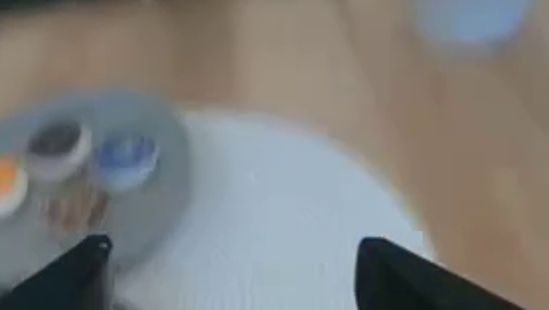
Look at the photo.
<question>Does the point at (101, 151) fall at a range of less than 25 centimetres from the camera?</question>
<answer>No</answer>
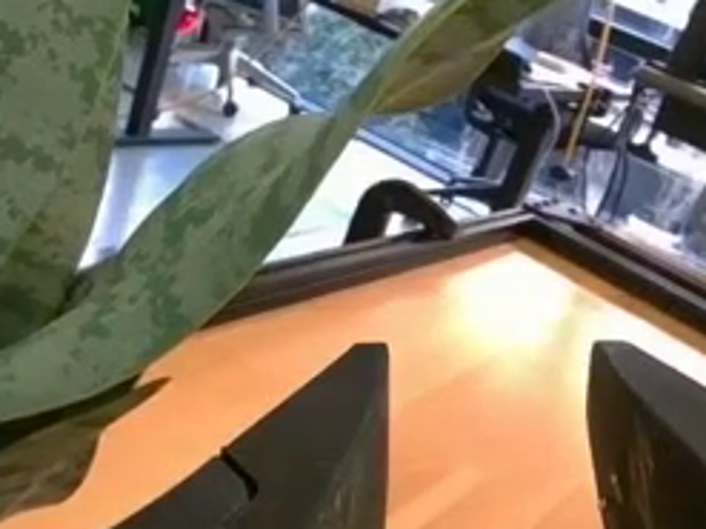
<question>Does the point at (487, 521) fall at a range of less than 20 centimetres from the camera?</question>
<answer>No</answer>
